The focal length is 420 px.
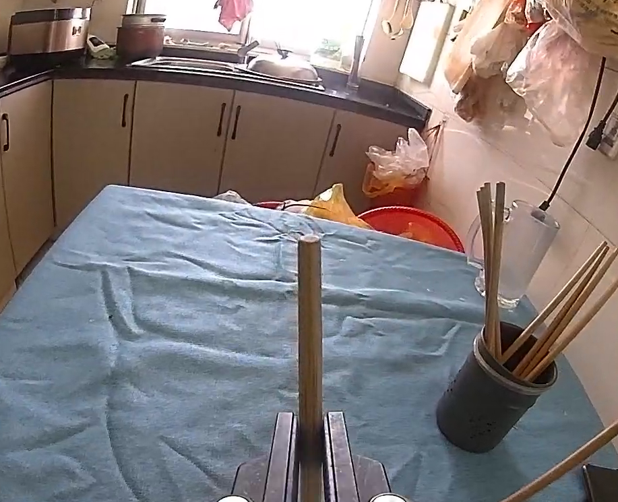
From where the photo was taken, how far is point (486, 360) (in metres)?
0.307

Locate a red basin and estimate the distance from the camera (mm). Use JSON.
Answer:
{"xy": [409, 223], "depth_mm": 1067}

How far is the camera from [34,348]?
0.305 m

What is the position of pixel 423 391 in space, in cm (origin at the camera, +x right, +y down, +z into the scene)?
(11.5, 13.7, 38.5)

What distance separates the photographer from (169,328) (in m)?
0.373

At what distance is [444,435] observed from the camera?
34.0cm

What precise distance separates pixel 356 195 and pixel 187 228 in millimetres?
1147

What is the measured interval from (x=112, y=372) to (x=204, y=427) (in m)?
0.095

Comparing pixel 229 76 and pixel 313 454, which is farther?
pixel 229 76

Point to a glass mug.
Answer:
[523,252]

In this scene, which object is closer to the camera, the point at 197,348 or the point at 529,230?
the point at 197,348

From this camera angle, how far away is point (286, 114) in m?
1.450

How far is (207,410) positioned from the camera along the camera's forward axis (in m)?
0.306

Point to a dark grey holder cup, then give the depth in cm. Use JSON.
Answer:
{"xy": [492, 401], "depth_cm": 30.0}

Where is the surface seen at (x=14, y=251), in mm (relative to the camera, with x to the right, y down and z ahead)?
(-1081, -46, 1252)

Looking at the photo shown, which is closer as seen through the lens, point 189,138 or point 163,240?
point 163,240

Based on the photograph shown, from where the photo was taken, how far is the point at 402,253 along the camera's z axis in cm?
63.3

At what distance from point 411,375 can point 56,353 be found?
34.5cm

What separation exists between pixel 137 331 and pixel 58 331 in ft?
0.254

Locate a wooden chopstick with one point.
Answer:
(309, 341)

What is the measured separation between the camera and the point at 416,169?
4.302ft
